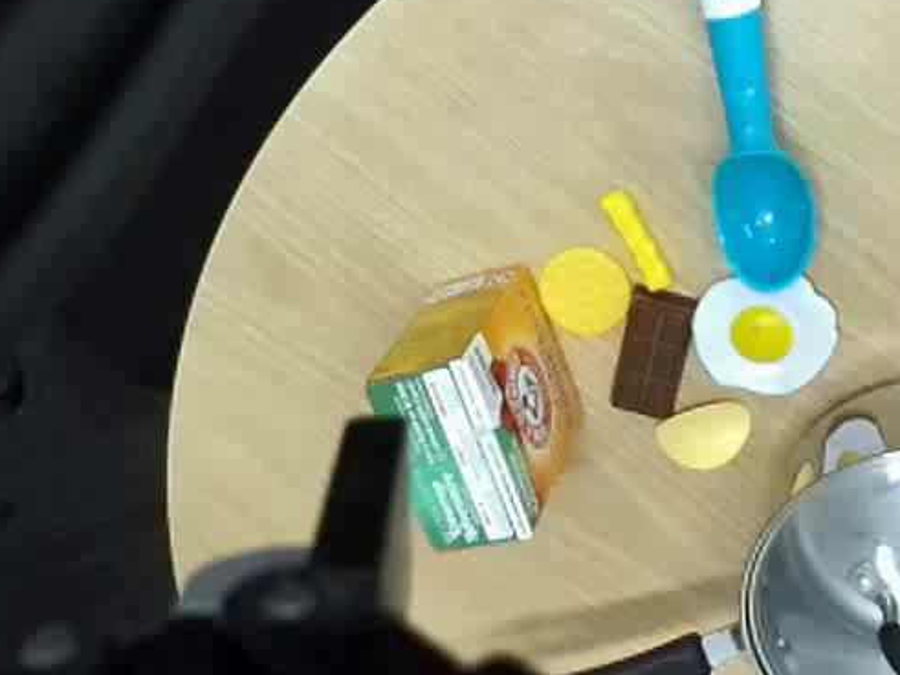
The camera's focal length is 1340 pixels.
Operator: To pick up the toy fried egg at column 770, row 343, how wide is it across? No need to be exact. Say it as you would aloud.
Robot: Seventy millimetres.
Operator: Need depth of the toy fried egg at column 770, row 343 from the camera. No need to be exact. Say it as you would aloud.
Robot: Six hundred fifty-eight millimetres.
